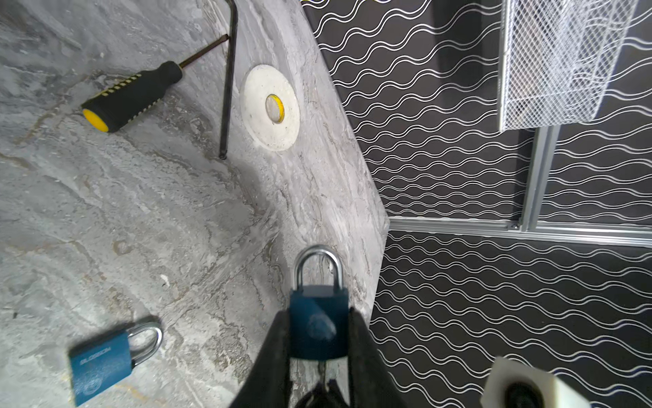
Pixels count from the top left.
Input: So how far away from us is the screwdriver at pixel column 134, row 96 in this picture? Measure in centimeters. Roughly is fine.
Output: 19 cm
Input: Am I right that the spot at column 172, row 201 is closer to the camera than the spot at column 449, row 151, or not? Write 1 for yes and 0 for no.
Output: 1
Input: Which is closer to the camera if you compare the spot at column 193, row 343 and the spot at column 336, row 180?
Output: the spot at column 193, row 343
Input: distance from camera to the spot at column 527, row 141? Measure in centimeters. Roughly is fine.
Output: 51 cm
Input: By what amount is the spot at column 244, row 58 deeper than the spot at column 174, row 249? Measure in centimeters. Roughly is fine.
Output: 8 cm
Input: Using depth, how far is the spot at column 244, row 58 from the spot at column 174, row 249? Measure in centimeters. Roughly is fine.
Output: 25 cm
